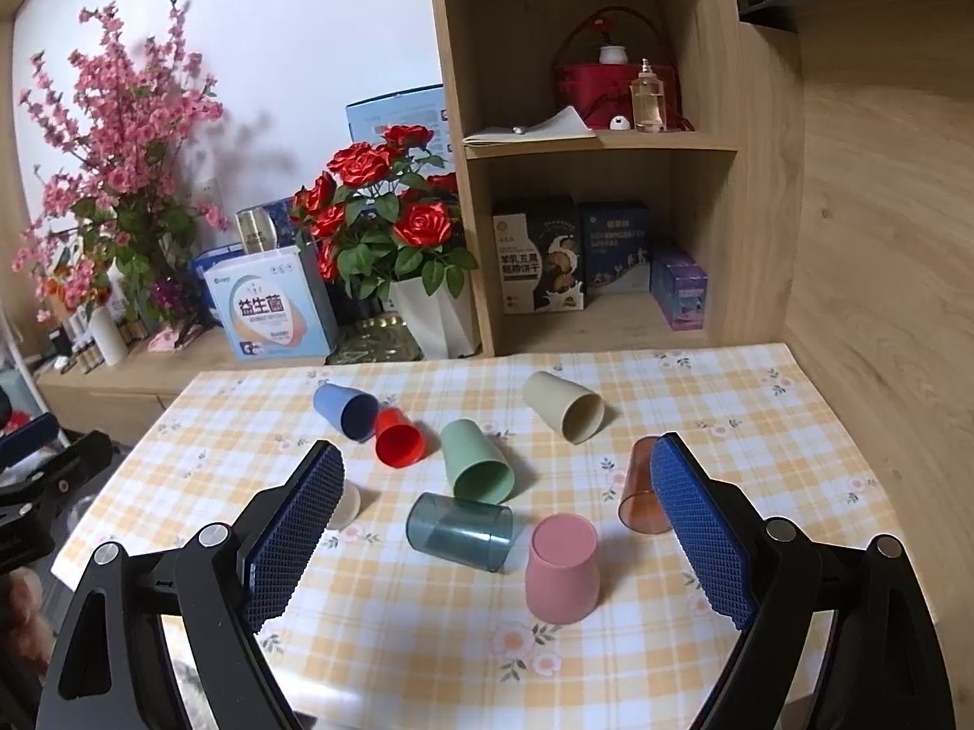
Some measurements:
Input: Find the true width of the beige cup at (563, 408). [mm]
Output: Approx. 65 millimeters
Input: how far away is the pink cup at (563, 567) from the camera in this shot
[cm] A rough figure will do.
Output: Approx. 29 centimeters
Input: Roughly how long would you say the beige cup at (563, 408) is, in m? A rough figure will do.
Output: Approx. 0.12 meters
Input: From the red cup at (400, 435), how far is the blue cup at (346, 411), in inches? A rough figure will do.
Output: Approx. 4 inches
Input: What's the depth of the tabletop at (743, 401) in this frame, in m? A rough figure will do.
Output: Approx. 0.55 meters
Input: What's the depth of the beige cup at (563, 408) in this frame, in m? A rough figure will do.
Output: Approx. 0.51 meters
